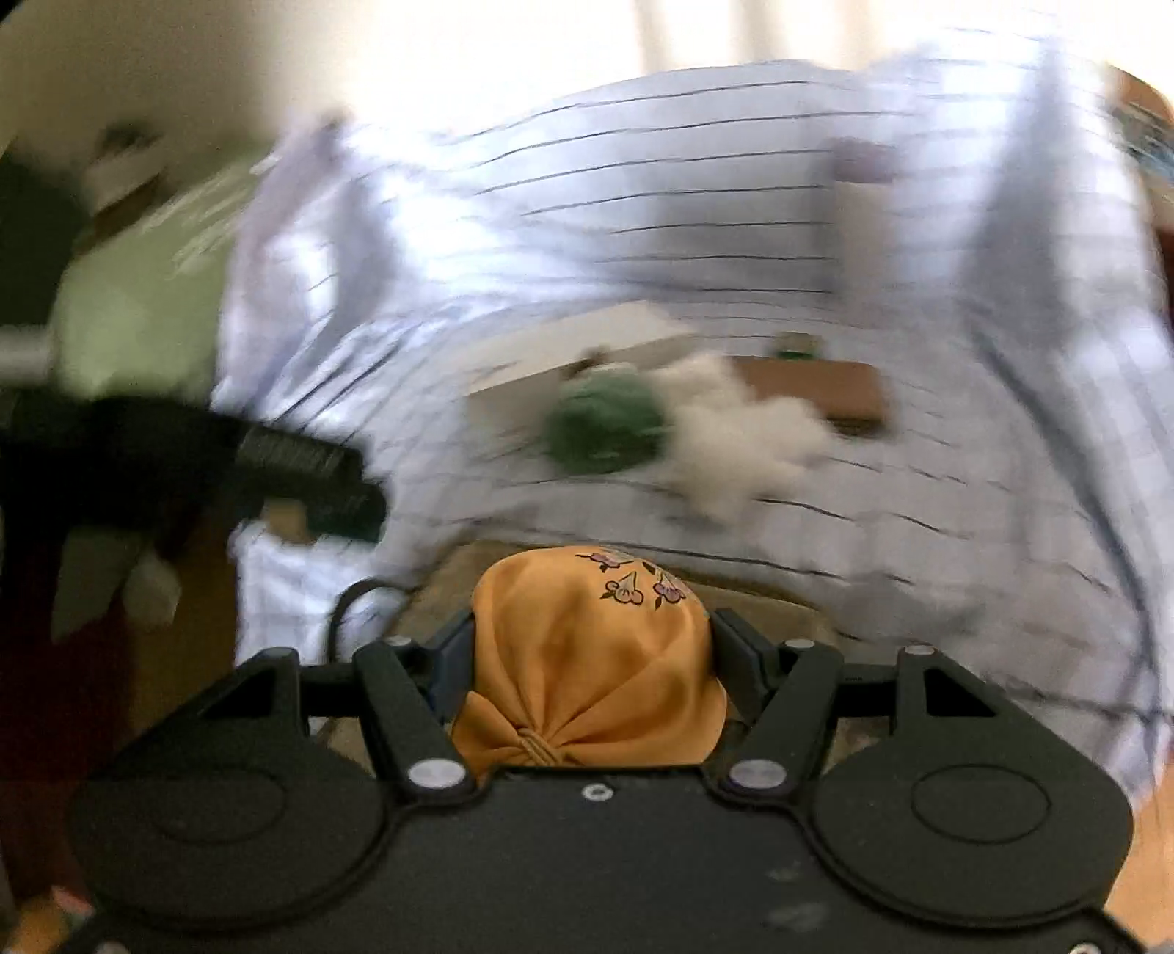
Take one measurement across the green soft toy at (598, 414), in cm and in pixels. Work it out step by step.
Physical size ~ 6.8 cm
Opposite edges: (584, 370), (618, 472)
Size in pixels = sqrt((618 - 584)**2 + (472 - 370)**2) = 108 px
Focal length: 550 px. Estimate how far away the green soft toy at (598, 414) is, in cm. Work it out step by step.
Distance = focal length * physical size / size in pixels = 550 * 6.8 / 108 = 34.6 cm
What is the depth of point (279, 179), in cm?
49.8
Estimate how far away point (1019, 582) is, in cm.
22.0
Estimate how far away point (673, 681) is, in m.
0.105
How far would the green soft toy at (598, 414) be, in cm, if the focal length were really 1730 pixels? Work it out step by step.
Distance = focal length * physical size / size in pixels = 1730 * 6.8 / 108 = 108.9 cm
